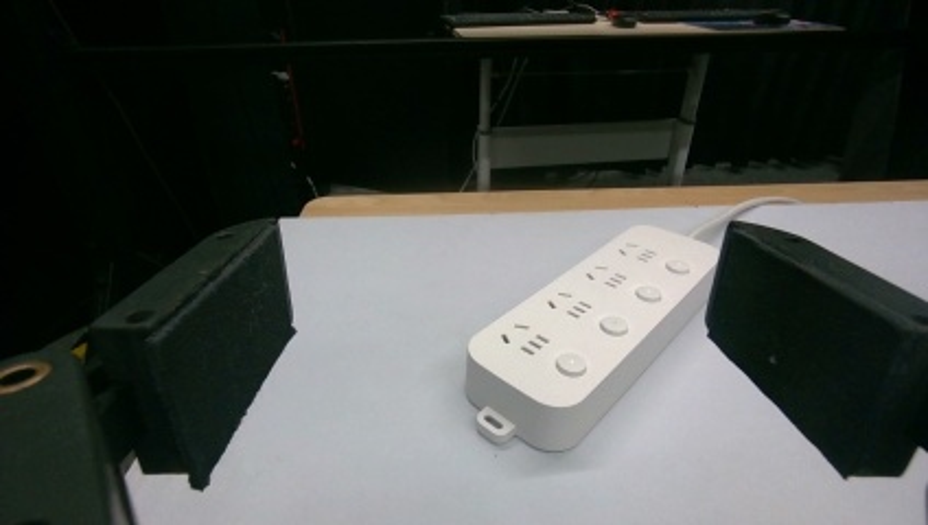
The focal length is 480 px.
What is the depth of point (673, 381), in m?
0.270
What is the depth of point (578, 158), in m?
1.885
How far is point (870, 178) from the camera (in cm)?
136.7
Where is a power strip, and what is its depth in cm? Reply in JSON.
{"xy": [561, 355], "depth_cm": 24.4}
